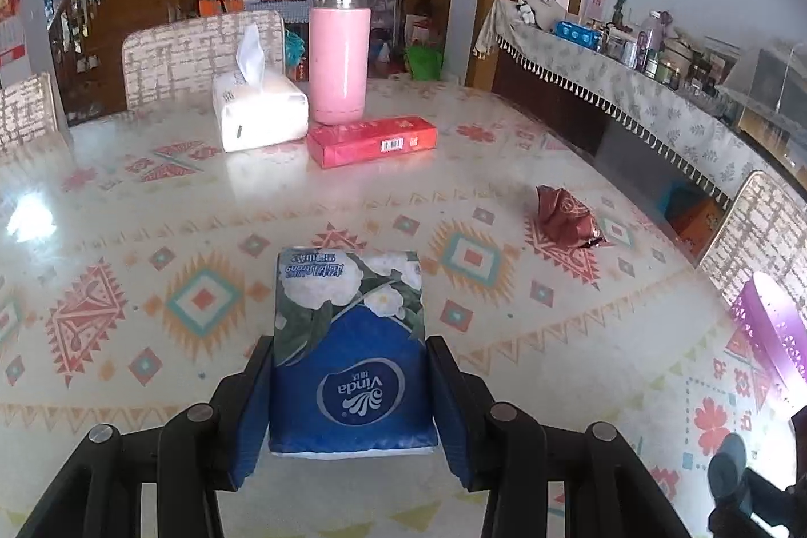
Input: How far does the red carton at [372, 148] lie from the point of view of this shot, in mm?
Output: About 338 mm from the camera.
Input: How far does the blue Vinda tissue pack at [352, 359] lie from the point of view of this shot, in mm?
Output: About 105 mm from the camera.
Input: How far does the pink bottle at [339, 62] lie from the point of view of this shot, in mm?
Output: About 350 mm from the camera.
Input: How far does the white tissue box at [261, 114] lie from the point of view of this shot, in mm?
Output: About 334 mm from the camera.
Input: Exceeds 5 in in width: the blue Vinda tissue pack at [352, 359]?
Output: No.
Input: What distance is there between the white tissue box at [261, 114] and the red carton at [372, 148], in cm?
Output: It's about 12.1 cm.
